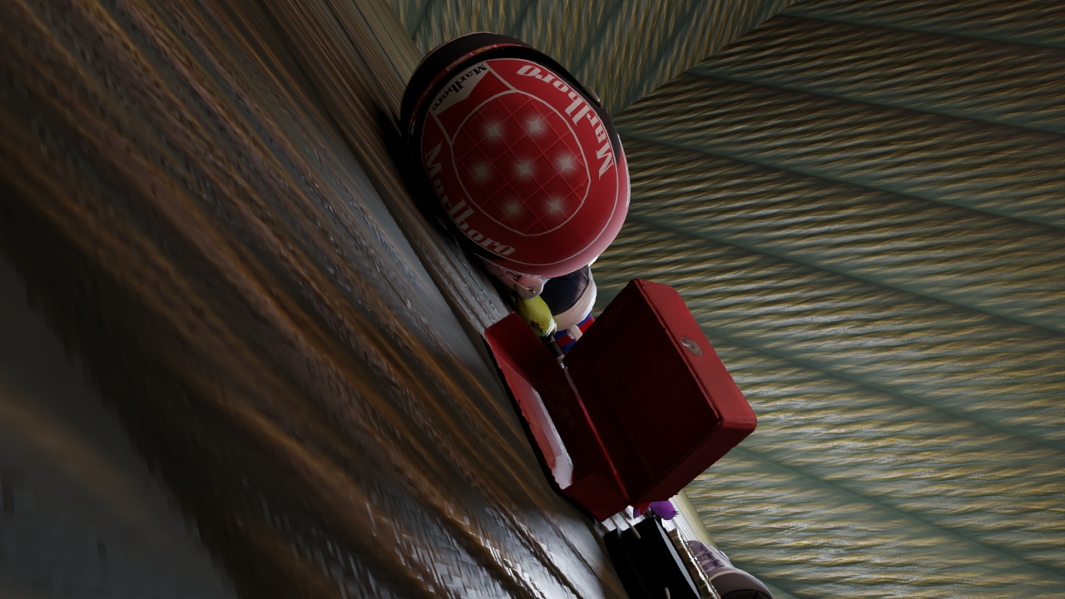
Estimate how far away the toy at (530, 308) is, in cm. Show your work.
Opposite edges: (513, 287), (554, 335)
Real size: about 7.9 cm
Size in the image = sqrt((554 - 513)^2 + (335 - 287)^2) = 63 px
Focal length: about 760 px
Depth = focal length * real size / size in the image = 760 * 7.9 / 63 = 95.3 cm
